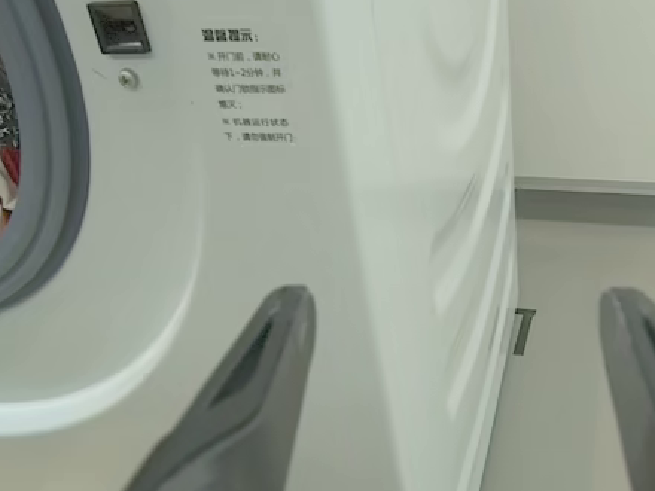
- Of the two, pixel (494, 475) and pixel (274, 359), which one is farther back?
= pixel (494, 475)
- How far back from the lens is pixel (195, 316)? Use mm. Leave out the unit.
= 364
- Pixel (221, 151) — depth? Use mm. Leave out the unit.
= 309
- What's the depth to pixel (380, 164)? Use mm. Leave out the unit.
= 332
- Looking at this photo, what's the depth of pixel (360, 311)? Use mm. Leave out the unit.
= 333
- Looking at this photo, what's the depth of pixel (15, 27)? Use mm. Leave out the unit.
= 328
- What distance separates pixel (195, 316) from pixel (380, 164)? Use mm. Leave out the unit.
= 117
